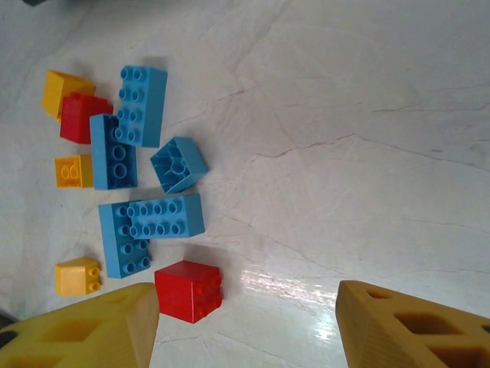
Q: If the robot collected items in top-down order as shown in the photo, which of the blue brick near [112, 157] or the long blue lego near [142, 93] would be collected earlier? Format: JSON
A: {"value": "the long blue lego"}
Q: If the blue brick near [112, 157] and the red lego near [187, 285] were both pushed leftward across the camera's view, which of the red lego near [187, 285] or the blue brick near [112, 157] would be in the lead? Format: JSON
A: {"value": "the blue brick"}
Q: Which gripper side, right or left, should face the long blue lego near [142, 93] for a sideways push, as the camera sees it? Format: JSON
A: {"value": "left"}
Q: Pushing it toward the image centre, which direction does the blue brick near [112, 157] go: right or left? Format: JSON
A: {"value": "right"}
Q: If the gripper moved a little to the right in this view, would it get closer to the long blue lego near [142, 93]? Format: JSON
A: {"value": "no"}
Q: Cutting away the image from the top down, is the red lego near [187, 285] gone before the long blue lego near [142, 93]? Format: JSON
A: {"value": "no"}
